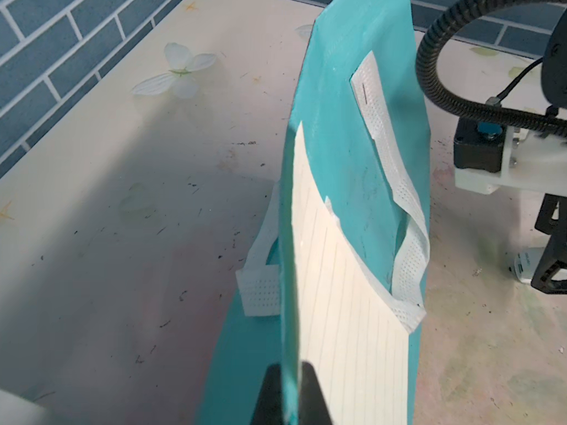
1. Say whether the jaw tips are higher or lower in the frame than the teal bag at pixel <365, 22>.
lower
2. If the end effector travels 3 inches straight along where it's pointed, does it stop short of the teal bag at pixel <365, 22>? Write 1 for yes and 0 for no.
1
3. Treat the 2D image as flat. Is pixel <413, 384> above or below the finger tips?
below
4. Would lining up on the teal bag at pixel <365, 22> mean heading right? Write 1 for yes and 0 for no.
1
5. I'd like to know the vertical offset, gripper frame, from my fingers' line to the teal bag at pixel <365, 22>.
up by 2.5 inches
